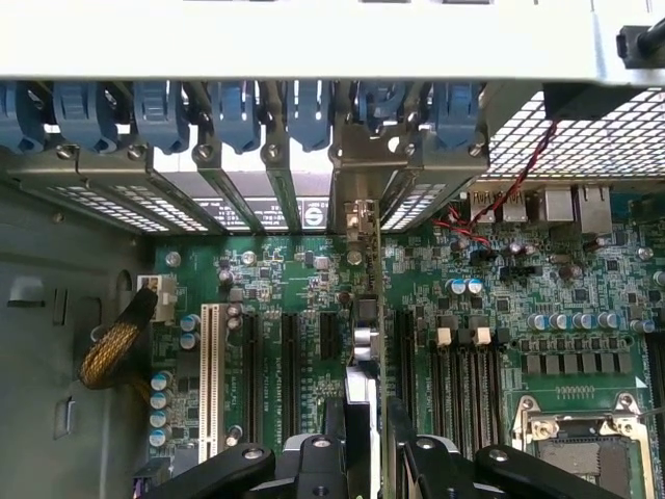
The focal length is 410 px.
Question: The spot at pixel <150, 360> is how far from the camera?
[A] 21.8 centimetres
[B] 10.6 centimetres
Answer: A

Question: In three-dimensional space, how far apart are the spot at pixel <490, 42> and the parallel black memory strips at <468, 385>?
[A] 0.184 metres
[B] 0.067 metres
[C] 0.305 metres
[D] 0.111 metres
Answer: A

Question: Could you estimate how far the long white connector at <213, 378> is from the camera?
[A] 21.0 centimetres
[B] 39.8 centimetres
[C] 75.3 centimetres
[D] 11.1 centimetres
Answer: A

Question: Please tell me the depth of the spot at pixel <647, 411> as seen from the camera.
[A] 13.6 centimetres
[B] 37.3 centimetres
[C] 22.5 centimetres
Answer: C

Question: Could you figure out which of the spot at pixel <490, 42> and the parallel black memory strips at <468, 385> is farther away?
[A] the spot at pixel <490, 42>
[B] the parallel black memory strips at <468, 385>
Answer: B

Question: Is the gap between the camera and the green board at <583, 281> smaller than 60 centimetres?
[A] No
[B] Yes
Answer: B

